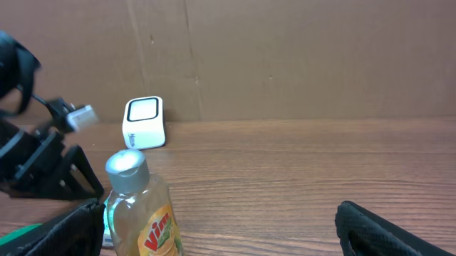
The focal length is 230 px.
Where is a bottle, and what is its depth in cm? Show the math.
Pixel: (141, 220)
Opposite edges: (108, 213), (169, 199)
Size in pixels = sqrt((169 - 108)^2 + (213 - 199)^2) = 63 px
Real size ≈ 5.1 cm
Depth = focal length * real size / size in pixels = 230 * 5.1 / 63 = 18.6 cm
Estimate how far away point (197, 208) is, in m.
0.353
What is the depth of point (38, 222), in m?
0.351
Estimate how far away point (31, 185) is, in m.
0.241
